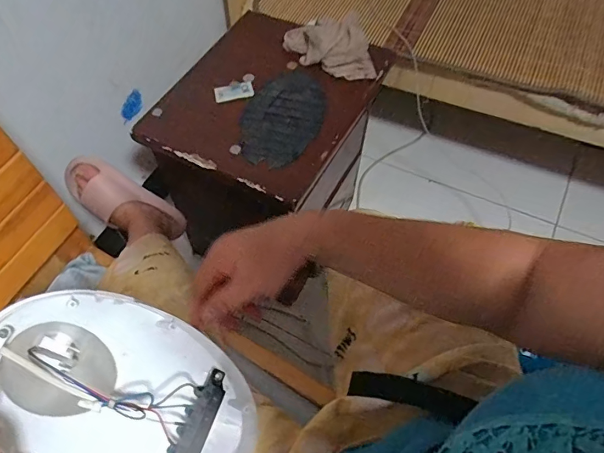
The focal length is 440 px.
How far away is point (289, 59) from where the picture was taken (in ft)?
2.583

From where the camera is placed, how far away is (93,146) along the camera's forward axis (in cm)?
87.8

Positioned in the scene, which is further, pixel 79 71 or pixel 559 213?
pixel 559 213

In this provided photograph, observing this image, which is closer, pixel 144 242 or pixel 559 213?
pixel 144 242

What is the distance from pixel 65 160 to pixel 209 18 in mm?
492

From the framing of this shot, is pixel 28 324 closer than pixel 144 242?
Yes

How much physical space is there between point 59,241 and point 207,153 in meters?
0.272

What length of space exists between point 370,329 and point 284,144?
317mm

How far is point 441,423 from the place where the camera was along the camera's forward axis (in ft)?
1.374

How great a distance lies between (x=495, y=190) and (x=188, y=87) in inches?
32.36

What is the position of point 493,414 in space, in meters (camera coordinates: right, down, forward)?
(0.118, 0.118, 0.291)

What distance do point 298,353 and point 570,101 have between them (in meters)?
0.722

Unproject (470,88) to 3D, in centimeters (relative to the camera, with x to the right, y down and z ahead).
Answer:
(34.2, -28.6, 95.2)

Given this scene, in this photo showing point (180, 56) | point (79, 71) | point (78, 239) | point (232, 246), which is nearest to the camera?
point (232, 246)

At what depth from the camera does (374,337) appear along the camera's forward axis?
545 mm

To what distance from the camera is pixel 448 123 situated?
3.715 ft

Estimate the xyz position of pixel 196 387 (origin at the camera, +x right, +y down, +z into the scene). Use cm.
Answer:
(-9.8, 14.9, 39.2)

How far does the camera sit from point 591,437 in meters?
0.251

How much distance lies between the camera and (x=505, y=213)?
3.879ft

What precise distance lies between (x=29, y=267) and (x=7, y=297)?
5.3 centimetres

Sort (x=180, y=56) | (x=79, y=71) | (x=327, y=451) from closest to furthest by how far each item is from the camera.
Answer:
(x=327, y=451)
(x=79, y=71)
(x=180, y=56)

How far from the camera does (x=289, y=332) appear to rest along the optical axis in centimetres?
64.4

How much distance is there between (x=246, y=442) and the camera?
14.84 inches
